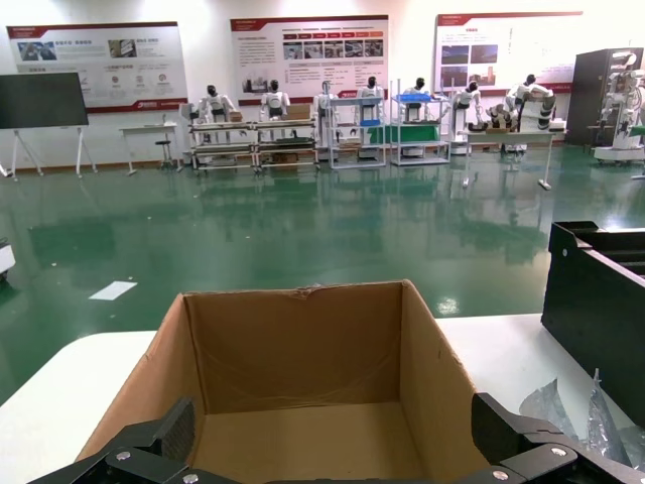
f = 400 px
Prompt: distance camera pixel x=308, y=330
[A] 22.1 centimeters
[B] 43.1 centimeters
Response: [B]

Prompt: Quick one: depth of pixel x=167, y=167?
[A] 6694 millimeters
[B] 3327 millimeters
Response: [A]

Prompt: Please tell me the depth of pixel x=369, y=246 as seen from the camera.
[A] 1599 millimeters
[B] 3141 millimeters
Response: [B]

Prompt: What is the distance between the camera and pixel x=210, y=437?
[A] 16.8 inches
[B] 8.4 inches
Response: [A]

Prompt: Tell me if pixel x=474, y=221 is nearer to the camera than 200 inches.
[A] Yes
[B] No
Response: [A]

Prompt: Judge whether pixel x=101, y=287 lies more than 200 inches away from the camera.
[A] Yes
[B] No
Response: [B]

